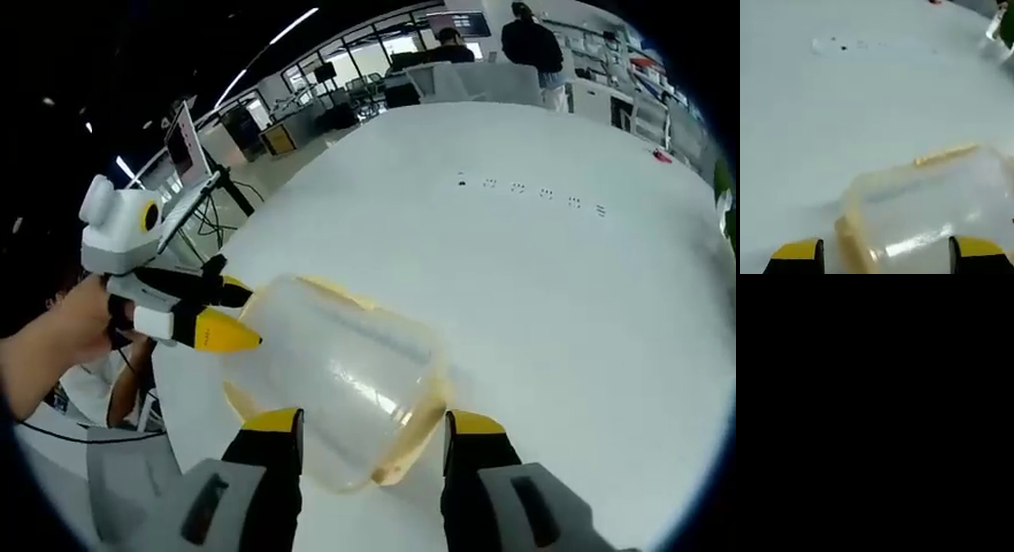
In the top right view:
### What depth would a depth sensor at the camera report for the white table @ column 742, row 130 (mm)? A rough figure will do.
About 197 mm

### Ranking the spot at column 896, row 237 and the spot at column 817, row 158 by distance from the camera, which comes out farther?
The spot at column 817, row 158

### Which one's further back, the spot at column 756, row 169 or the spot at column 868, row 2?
The spot at column 868, row 2

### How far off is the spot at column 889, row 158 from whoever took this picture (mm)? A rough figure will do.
About 232 mm

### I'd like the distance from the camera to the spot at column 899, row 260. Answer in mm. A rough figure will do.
About 164 mm

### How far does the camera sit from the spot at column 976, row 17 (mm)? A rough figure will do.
About 891 mm

